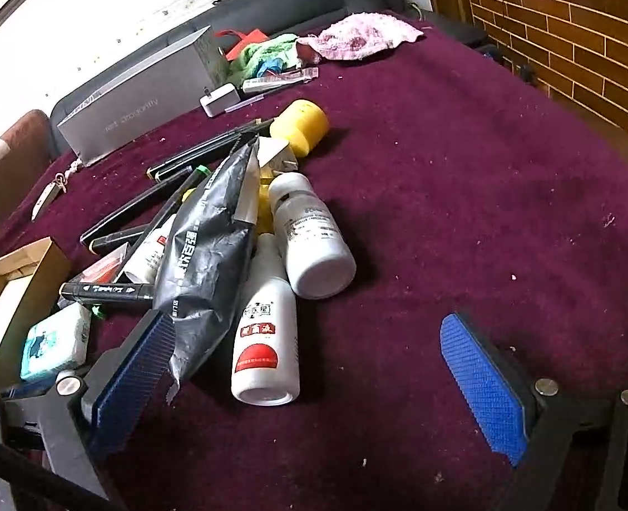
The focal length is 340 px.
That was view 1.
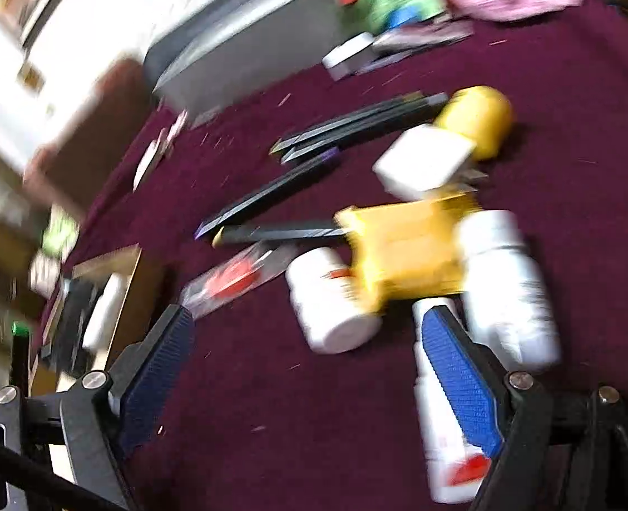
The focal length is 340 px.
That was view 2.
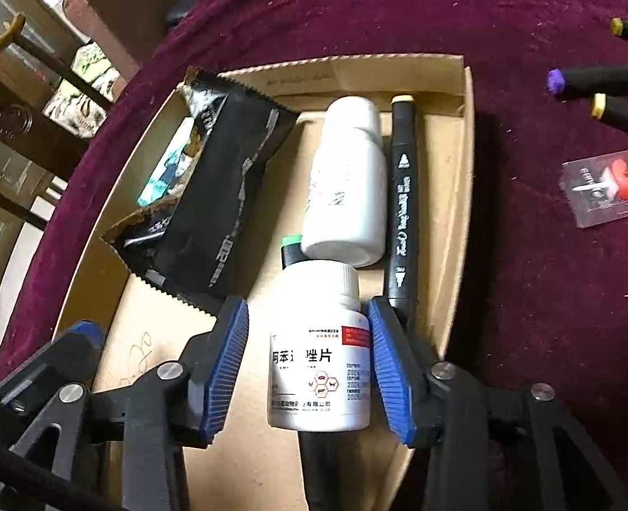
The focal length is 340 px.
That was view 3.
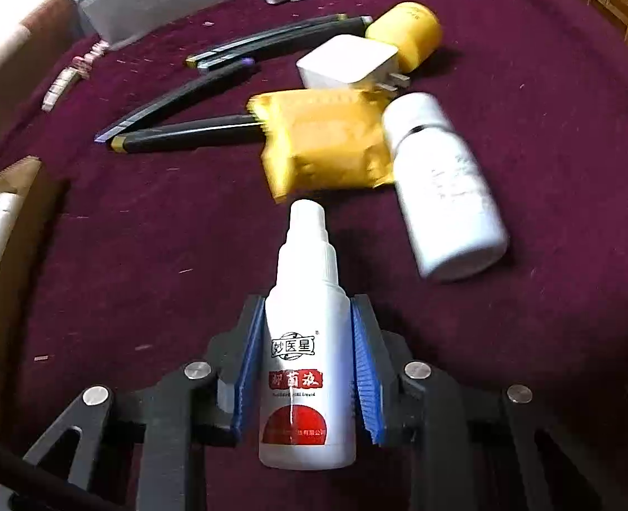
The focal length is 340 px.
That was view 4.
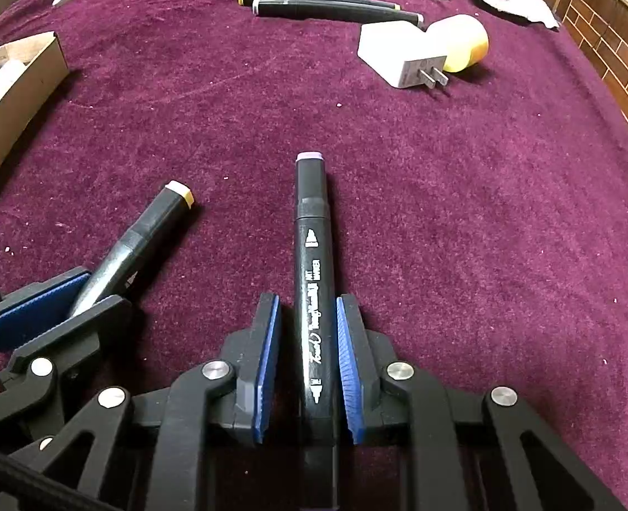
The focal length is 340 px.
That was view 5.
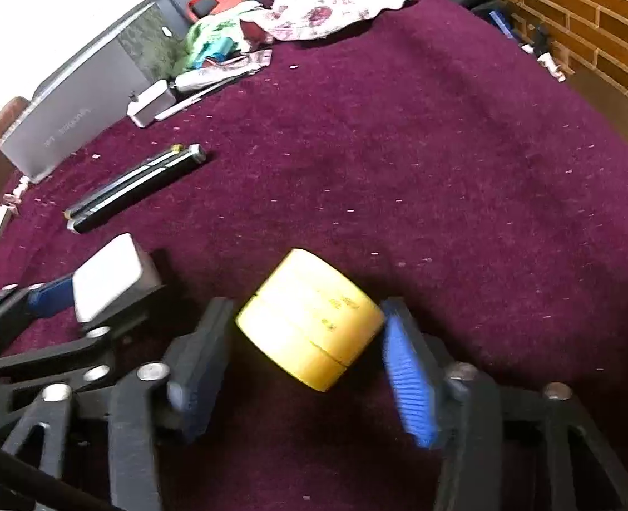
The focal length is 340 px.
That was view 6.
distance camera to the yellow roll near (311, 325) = 3.8 inches
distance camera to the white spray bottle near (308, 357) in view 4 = 3.8 inches
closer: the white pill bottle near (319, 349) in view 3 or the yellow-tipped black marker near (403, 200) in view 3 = The white pill bottle
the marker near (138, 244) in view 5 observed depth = 4.8 inches
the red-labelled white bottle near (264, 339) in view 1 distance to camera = 5.5 inches
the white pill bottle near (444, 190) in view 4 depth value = 4.4 inches
